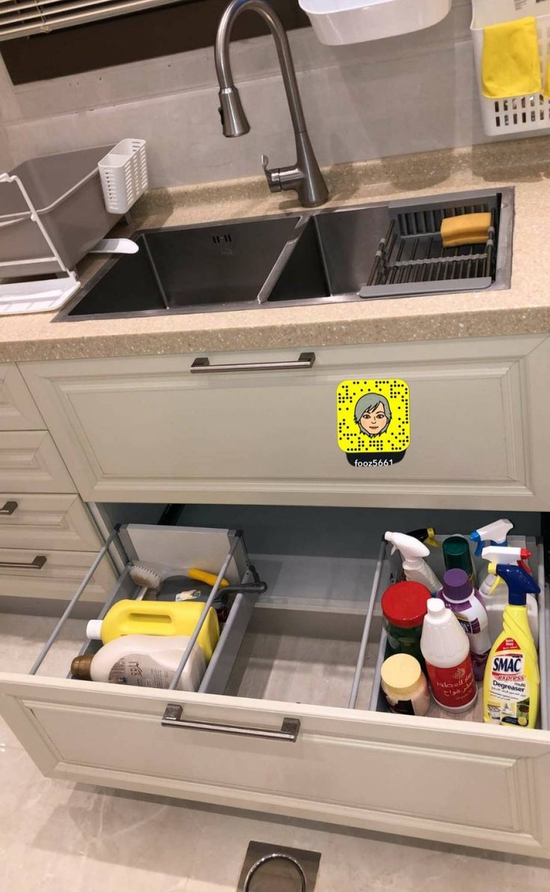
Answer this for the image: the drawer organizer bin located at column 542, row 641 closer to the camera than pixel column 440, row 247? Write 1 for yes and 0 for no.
1
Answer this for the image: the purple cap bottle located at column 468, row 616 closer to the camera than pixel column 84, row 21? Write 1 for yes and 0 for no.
1
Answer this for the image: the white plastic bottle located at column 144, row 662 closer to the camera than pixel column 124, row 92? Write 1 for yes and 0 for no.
1
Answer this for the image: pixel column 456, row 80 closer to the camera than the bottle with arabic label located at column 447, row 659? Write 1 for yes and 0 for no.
0
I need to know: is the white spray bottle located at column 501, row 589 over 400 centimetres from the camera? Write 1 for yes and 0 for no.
0
